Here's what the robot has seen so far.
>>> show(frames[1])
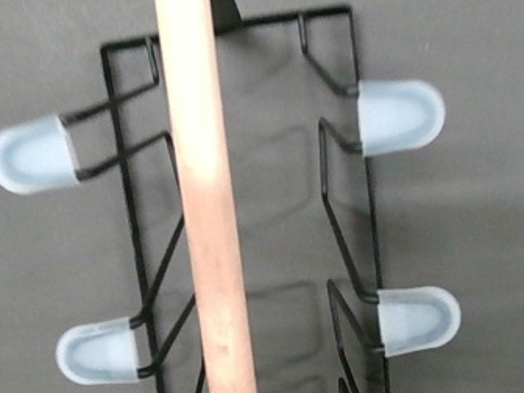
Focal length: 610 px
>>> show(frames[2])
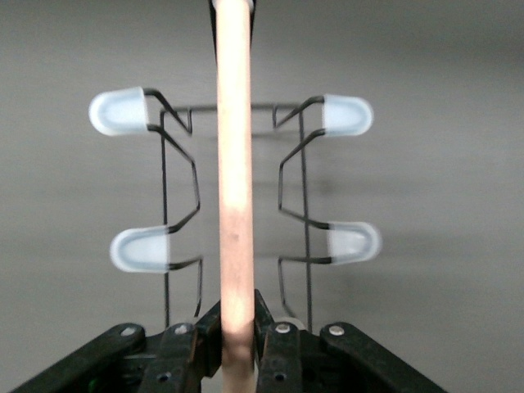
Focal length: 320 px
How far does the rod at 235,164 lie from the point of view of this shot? The camera is 5.2 inches from the rod at 235,164.
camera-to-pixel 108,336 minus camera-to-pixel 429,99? Looks like -10.5 inches.
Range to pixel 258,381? About 3.4 inches.
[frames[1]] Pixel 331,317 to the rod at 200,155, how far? It comes to 8.5 inches.
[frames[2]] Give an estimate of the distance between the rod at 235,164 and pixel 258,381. 3.1 inches or so.
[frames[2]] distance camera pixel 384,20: That's 14.7 inches.
